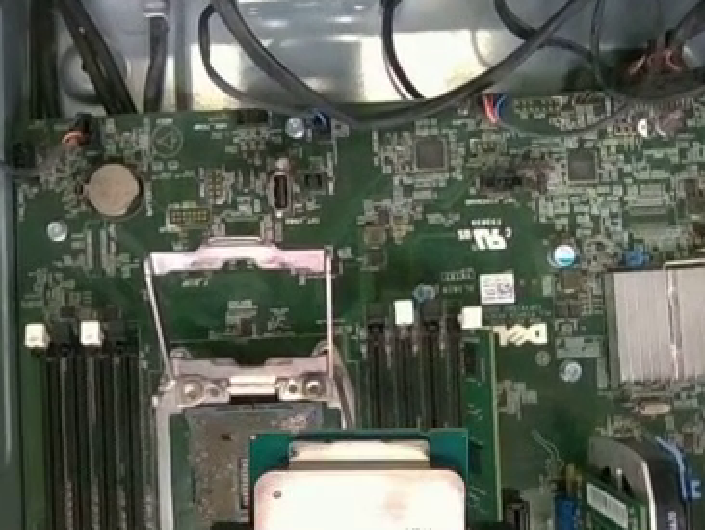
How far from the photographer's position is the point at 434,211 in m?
0.30

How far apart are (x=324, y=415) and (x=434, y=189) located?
0.10 m

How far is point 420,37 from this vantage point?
0.31 meters

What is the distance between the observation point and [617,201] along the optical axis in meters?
0.30

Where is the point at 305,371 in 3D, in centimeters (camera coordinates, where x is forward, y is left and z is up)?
(28.3, 1.8, -3.9)

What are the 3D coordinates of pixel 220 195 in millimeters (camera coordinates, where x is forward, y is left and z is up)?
(294, 51, 27)

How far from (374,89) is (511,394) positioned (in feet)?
0.43

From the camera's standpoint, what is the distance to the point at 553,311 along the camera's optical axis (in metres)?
0.29

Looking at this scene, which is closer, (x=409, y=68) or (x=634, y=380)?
(x=634, y=380)

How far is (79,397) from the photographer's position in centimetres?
28.5

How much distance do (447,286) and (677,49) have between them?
0.12 m

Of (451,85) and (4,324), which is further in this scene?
(451,85)

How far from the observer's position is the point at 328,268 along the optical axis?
289 mm

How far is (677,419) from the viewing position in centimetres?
29.4

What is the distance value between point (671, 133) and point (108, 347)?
0.23 metres

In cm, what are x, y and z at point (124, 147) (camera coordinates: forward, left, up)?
(29.4, 8.9, 4.6)

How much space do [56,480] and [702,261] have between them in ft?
0.85

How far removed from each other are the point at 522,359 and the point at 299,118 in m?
0.13

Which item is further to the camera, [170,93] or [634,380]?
[170,93]

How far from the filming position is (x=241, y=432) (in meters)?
0.29

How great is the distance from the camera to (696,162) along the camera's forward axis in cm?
29.9
